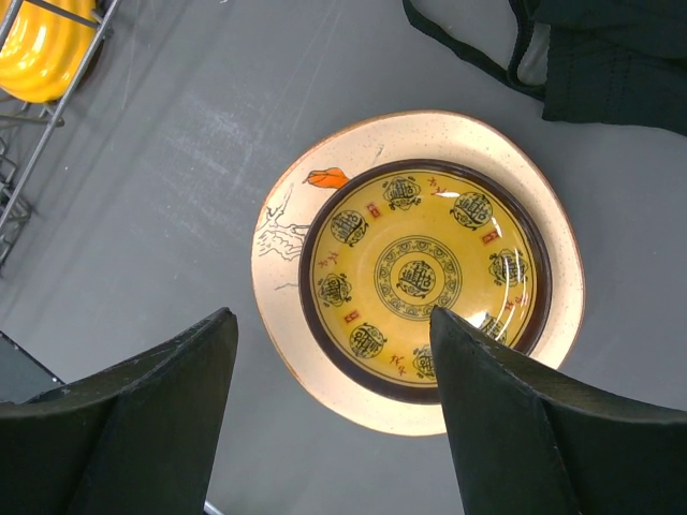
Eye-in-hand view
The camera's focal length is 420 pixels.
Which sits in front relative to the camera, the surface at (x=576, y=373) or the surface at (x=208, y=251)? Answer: The surface at (x=576, y=373).
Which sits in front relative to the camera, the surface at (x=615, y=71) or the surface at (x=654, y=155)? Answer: The surface at (x=615, y=71).
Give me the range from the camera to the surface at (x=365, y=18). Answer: 27.3 cm.
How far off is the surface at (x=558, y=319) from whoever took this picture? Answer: 23.7 cm.
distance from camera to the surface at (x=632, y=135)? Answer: 24.2 cm.
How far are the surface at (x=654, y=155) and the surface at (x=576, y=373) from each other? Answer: 14.2 cm.
